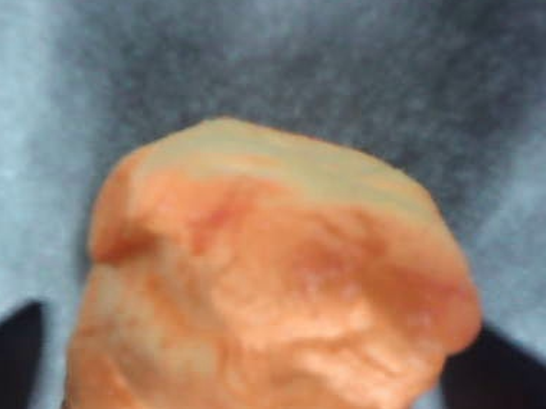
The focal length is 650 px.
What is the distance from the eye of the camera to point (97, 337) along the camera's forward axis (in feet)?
0.308

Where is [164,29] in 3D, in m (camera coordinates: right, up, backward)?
(-0.019, 0.031, -0.111)

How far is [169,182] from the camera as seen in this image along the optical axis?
0.088 meters

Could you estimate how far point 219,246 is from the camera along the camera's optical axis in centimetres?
8.4

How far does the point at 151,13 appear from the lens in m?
0.110

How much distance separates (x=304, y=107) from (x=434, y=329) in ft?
0.155

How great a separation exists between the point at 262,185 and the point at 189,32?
0.131 ft

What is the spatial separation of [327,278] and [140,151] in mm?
35

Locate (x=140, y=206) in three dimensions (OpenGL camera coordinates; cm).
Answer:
(-1.8, 0.0, -8.8)

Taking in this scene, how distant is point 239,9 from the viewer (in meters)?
0.109

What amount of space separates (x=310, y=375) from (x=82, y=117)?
65 millimetres

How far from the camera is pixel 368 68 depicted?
111 millimetres

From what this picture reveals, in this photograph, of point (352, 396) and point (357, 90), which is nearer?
point (352, 396)

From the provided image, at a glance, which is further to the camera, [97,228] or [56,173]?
[56,173]

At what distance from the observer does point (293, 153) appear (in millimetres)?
94

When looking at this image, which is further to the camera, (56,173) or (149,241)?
(56,173)

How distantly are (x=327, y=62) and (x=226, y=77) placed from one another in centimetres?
1.8

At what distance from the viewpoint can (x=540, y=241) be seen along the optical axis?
4.85 inches

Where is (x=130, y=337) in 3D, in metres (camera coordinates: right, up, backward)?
(-0.020, -0.018, -0.090)

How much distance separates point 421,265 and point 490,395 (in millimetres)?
24

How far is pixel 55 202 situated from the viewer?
0.419 ft
